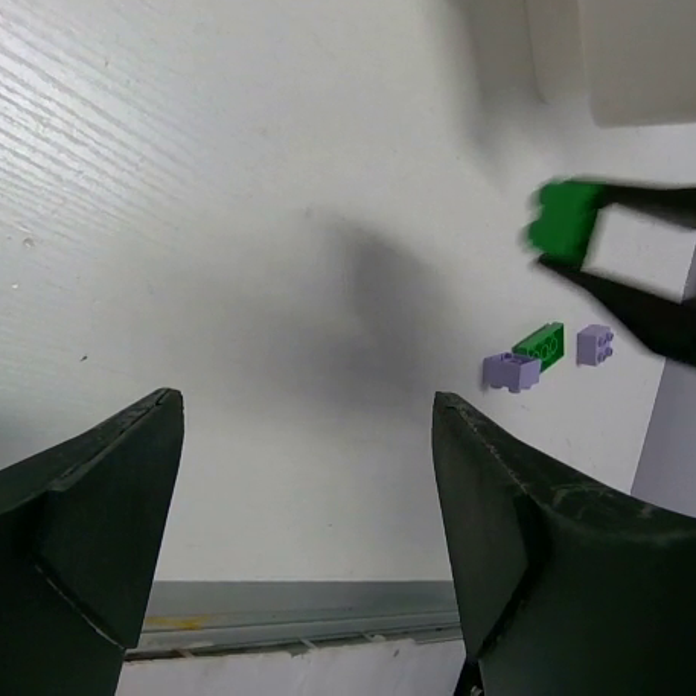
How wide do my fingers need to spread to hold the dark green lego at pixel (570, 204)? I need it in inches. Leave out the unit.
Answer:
1.0
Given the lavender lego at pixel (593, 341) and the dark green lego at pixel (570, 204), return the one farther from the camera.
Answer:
lavender lego
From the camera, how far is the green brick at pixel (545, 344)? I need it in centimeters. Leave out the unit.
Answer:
51.1
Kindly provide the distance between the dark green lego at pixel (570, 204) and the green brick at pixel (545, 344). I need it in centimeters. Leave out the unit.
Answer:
27.8
